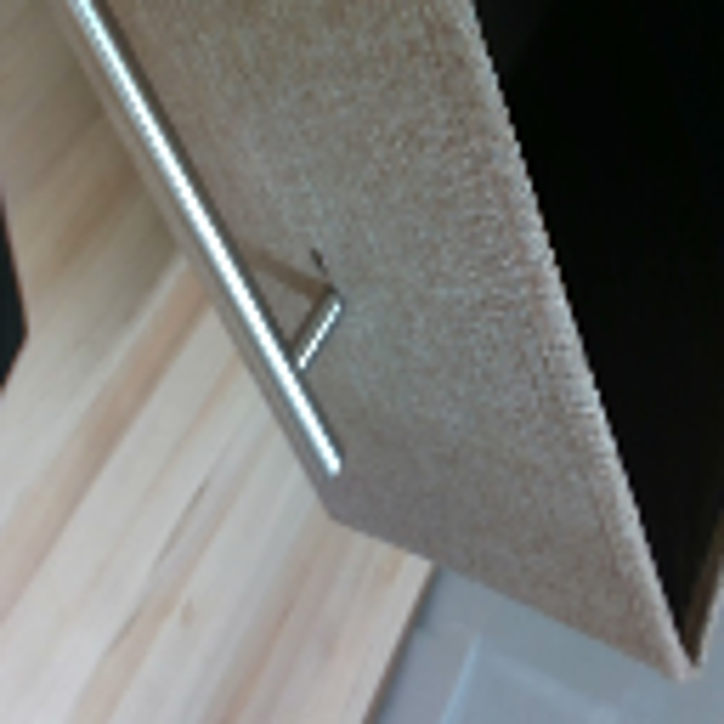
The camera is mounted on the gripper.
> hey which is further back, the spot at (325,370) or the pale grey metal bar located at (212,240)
The spot at (325,370).
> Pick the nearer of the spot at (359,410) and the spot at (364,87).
The spot at (364,87).
